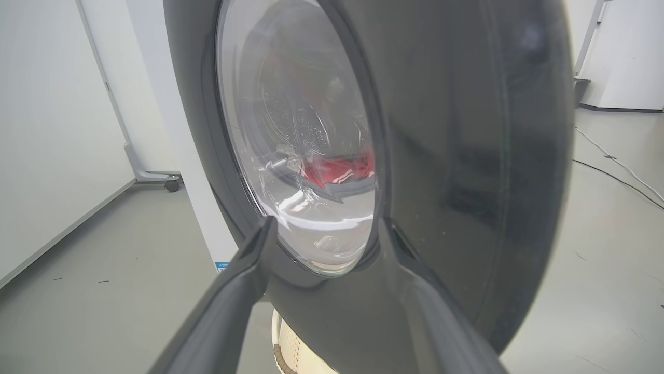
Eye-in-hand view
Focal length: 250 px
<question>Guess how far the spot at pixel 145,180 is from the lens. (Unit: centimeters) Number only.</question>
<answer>106</answer>
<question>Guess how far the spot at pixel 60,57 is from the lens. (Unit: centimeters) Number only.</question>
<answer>72</answer>
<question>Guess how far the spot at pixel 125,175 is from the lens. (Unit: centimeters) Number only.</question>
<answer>101</answer>
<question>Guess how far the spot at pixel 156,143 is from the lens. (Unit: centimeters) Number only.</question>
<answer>100</answer>
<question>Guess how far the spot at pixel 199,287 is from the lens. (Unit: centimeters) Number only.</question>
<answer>62</answer>
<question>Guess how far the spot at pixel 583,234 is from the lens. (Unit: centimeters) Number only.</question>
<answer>89</answer>
